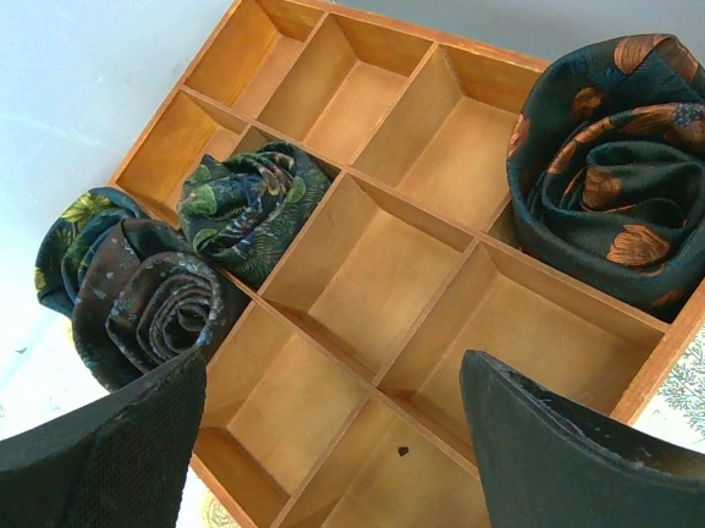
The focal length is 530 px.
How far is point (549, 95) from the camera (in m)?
0.213
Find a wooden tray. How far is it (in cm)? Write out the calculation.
Pixel: (334, 461)
Edges: (225, 505), (541, 60)
Size in the image = √((541 − 225)² + (505 − 60)²) = 546 px
True size ≈ 25.8 cm
Depth = focal length × true size / size in the image = 530 × 25.8 / 546 = 25.0 cm
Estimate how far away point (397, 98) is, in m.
0.281
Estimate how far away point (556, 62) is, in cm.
20.9
